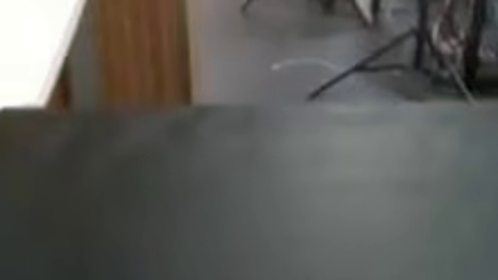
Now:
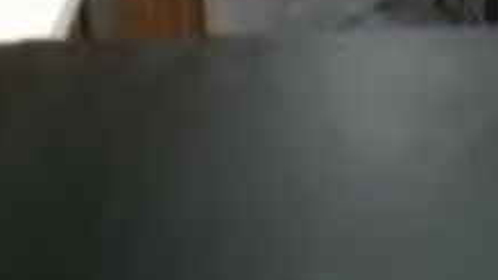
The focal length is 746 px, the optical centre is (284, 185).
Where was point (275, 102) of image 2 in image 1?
[273, 182]
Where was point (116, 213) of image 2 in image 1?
out of view
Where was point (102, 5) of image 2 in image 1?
[83, 65]
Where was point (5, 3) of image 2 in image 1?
out of view
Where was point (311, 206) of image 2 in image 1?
out of view
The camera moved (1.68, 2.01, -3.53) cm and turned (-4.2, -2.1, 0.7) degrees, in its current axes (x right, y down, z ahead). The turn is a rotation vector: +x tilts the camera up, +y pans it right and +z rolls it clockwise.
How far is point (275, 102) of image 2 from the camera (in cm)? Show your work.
In image 1: (273, 182)
Lens distortion: small
With the camera's turn undone = (273, 182) rotated by (4.2, 2.1, -0.7) degrees = (300, 127)
Disparity in x = 300 - 275 = 25 px
Pixels from centre = 300 - 284 = 16 px
Depth = (focal length · move right - pixels from centre · move ahead) / disparity = (746 · 1.68 - 16 · (-3.53)) / 25 = (1253.28 - (-56.48)) / 25 = 1309.76 / 25 = 52.4 cm
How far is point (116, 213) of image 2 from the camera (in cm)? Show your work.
In image 1: out of view, so can't triangulate
Estimated depth ≈ 41.9 cm
